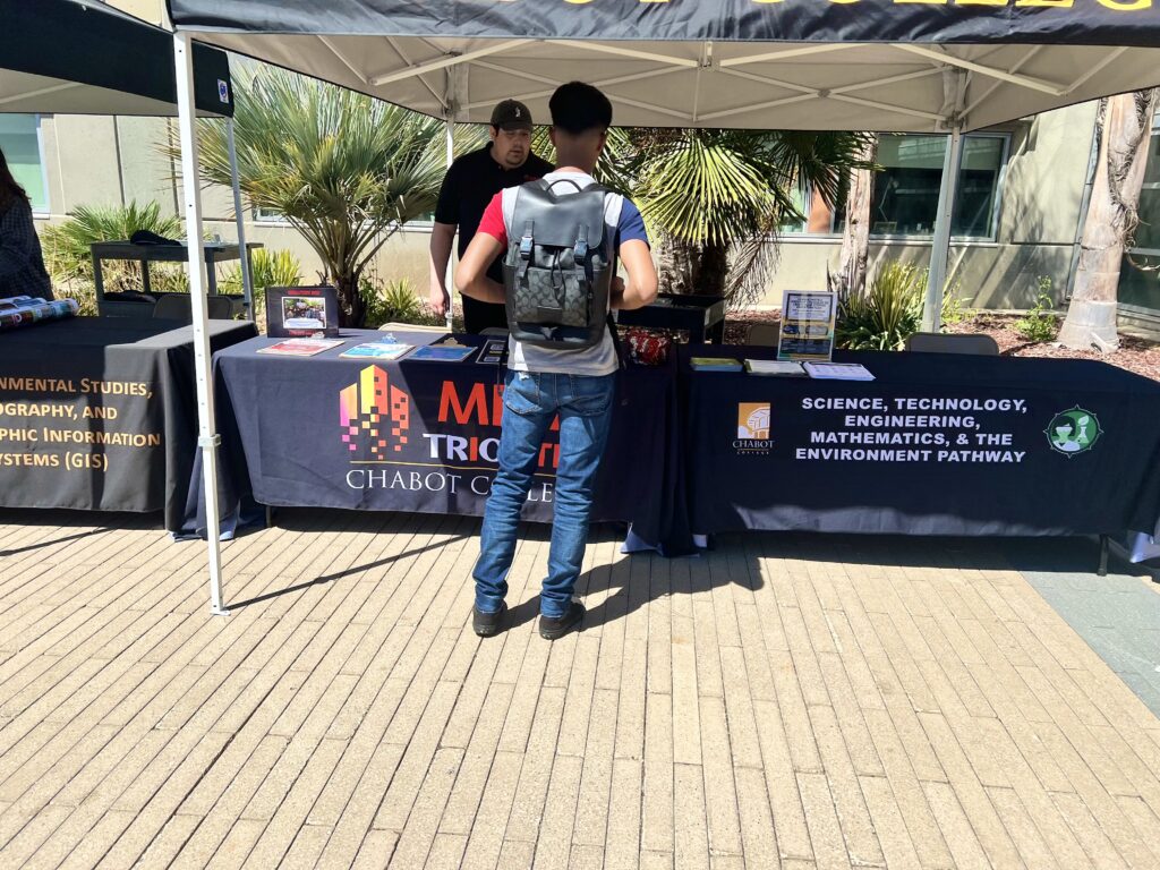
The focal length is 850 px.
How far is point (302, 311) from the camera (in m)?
4.46
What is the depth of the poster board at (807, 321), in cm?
416.8
